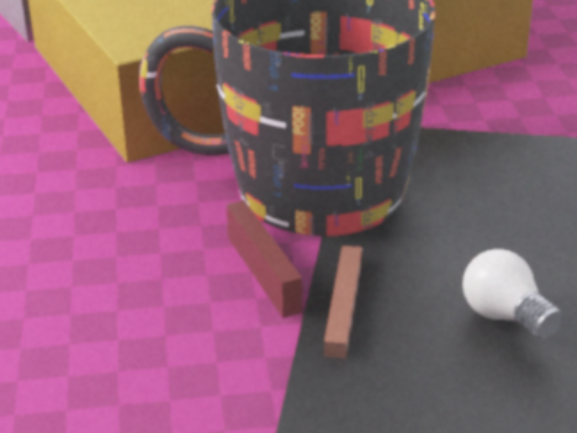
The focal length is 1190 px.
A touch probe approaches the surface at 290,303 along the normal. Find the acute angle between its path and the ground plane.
0°

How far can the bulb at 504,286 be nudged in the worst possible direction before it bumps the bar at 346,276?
2 inches

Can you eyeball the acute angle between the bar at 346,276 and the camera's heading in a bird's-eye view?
9°

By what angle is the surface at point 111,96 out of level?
90°

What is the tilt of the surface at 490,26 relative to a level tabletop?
90°

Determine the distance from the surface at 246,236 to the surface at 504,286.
5 inches

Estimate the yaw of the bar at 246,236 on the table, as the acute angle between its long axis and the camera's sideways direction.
67°

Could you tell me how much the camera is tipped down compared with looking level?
34°

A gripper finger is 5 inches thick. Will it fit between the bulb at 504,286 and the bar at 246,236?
No

